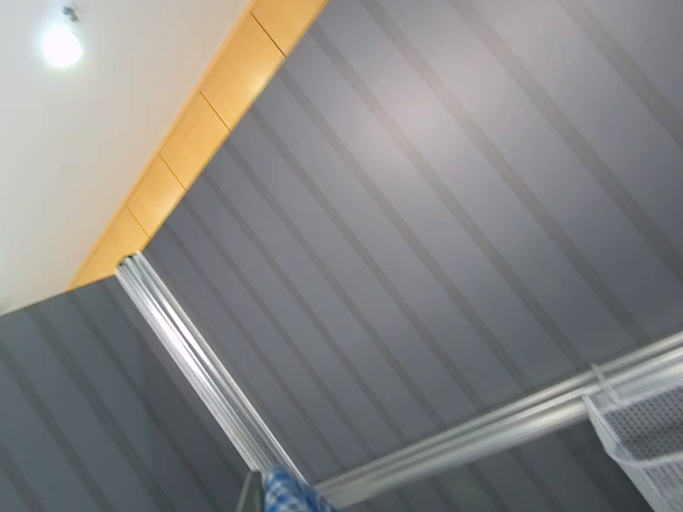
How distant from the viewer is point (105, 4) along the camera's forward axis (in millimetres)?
1396

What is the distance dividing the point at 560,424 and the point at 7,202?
92.98 inches

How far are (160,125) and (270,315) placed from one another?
6.704ft

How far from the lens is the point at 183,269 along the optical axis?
586 mm

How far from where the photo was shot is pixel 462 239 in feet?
1.54

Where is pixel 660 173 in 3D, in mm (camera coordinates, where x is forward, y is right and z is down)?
(413, 276, -68)

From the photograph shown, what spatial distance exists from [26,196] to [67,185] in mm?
217

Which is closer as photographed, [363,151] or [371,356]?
[363,151]

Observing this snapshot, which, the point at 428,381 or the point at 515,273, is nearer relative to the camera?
the point at 515,273

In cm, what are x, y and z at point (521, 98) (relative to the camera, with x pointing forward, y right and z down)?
(42.2, 16.6, -14.1)

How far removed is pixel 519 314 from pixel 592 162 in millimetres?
157

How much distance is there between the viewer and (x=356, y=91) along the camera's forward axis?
0.46 meters

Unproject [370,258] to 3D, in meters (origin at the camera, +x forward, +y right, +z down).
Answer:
(0.502, 0.032, 0.004)

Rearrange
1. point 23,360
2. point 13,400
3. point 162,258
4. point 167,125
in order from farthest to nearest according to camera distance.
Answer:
1. point 167,125
2. point 162,258
3. point 23,360
4. point 13,400

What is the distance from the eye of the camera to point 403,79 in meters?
0.44

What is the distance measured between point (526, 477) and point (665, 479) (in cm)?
19.1

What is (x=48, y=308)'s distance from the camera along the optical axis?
463 mm

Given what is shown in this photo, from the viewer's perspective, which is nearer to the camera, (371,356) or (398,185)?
(398,185)

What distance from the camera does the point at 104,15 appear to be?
4.691ft

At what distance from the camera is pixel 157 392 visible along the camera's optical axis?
0.53m

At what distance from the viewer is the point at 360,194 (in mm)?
483

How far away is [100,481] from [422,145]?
1.694ft

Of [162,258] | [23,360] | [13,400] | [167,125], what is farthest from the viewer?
[167,125]
